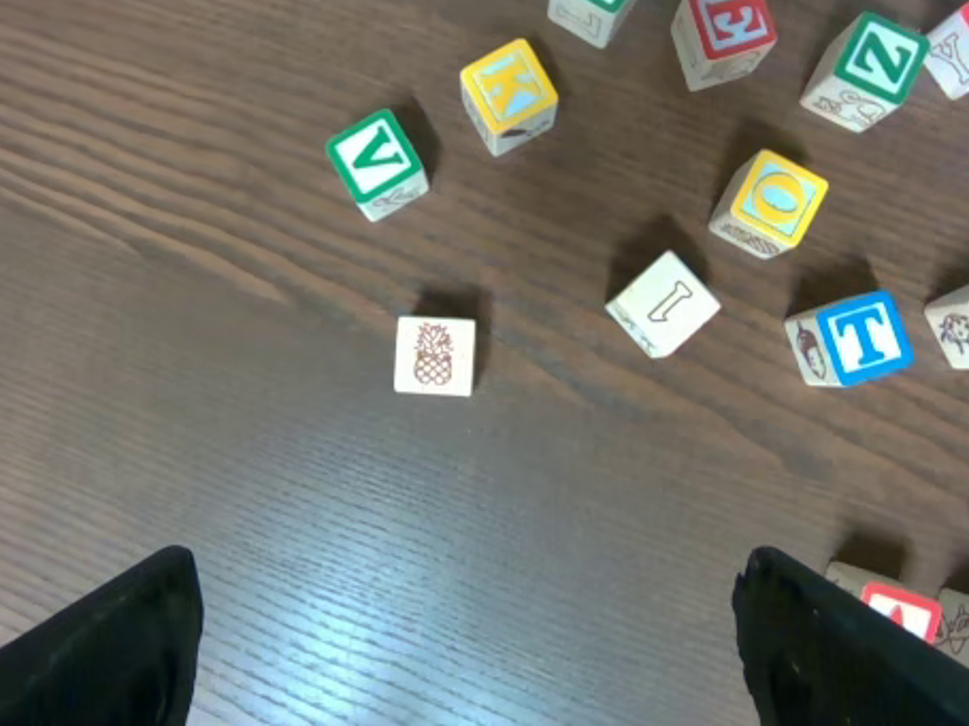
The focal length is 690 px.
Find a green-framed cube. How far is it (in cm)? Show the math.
Position in the image: (375, 158)
Opposite edges: (346, 183), (413, 145)
Apparent size = √((413 − 346)² + (183 − 145)²) = 77 px
Actual size ≈ 3.0 cm
Distance from the camera = focal length × actual size ÷ apparent size = 690 × 3.0 ÷ 77 = 26.9 cm
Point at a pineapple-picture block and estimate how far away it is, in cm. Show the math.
Position in the image: (437, 341)
Opposite edges: (397, 354), (474, 358)
Apparent size = √((474 − 397)² + (358 − 354)²) = 77 px
Actual size ≈ 3.0 cm
Distance from the camera = focal length × actual size ÷ apparent size = 690 × 3.0 ÷ 77 = 26.9 cm
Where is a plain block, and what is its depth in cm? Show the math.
Position in the image: (663, 307)
Opposite edges: (633, 335), (695, 278)
Apparent size = √((695 − 633)² + (335 − 278)²) = 84 px
Actual size ≈ 3.2 cm
Distance from the camera = focal length × actual size ÷ apparent size = 690 × 3.2 ÷ 84 = 26.3 cm
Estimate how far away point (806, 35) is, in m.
0.299
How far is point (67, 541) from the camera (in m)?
0.304
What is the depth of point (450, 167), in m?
0.304
